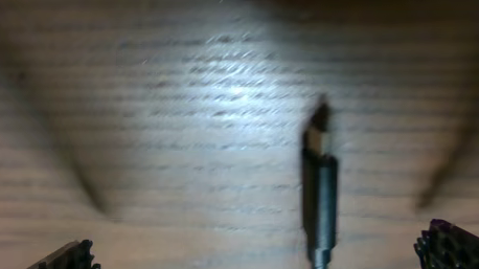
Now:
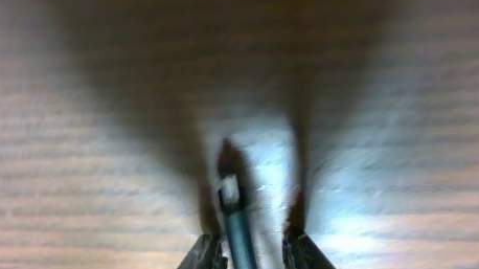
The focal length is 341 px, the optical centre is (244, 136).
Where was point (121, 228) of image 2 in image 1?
[145, 203]
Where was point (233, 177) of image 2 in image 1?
moved
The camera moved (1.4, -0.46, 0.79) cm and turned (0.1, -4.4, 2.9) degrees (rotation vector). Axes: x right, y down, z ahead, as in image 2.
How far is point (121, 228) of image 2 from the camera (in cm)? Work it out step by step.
Match in image 1: (145, 203)
Lens distortion: small
Corrected for the turn = (145, 203) rotated by (-0.1, 4.4, -2.9) degrees = (176, 207)
Disparity in x = 176 − 121 = 55 px
Pixels from centre = 176 − 244 = -68 px
Depth = (focal length × move right − pixels from centre × move ahead) / disparity = (341 × 1.4 − (-68) × 0.79) / 55 = (477.4 − (-53.72)) / 55 = 531.12 / 55 = 9.7 cm
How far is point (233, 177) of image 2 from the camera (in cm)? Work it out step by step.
Match in image 1: it moved, so can't triangulate
Depth ≈ 7.9 cm
